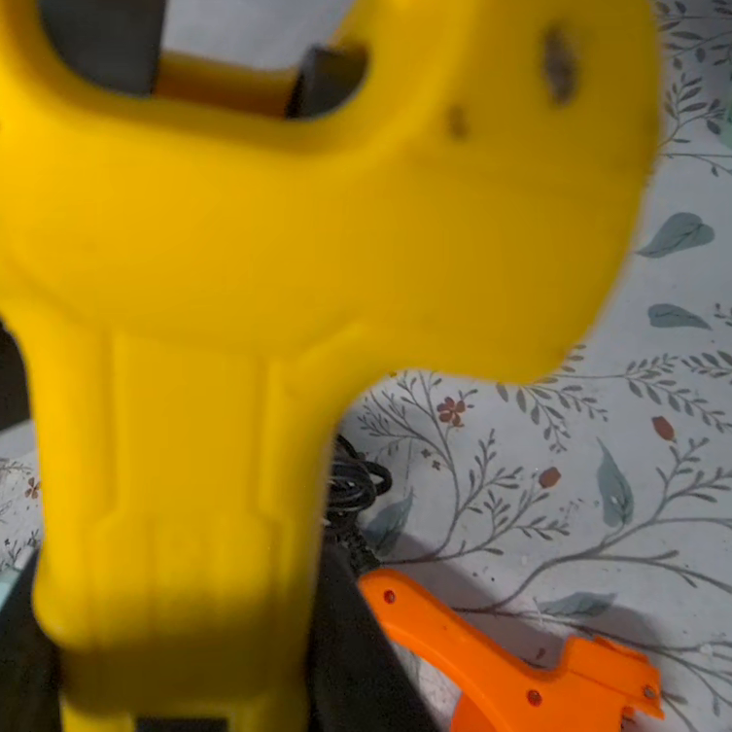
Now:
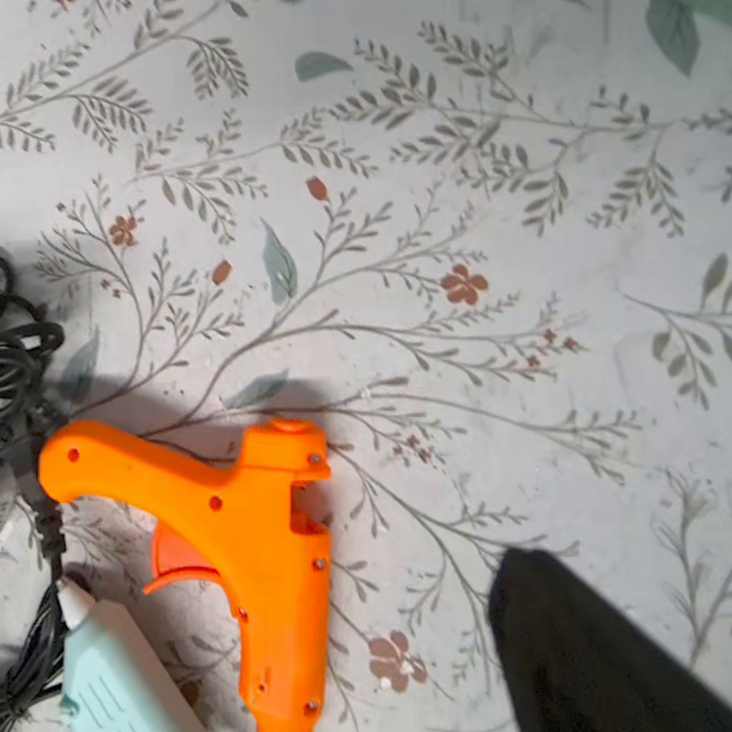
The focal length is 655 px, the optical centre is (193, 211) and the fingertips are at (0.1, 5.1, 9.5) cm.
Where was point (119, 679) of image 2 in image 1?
out of view
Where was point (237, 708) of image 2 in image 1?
out of view
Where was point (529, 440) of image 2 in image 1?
out of view
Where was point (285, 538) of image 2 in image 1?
out of view
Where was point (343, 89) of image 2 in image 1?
[699, 345]
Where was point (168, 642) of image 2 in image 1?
out of view
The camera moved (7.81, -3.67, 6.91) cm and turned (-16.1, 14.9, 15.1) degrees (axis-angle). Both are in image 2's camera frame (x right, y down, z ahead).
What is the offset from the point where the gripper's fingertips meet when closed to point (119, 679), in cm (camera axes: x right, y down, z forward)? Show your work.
Match in image 1: out of view, so can't triangulate
Estimated depth ≈ 23.3 cm
Right of the camera ≈ -2.6 cm
Down from the camera ≈ 15.6 cm
Offset = (right, down, depth) − fingertips = (-2.6, 15.6, 23.3) − (0.1, 5.1, 9.5) = (-2.7, 10.5, 13.8) cm
Between the fingers? no
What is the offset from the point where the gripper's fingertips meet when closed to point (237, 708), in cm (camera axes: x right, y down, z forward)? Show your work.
Match in image 1: out of view, so can't triangulate
Estimated depth ≈ 25.0 cm
Right of the camera ≈ 1.7 cm
Down from the camera ≈ 17.7 cm
Offset = (right, down, depth) − fingertips = (1.7, 17.7, 25.0) − (0.1, 5.1, 9.5) = (1.6, 12.6, 15.5) cm
Between the fingers? no
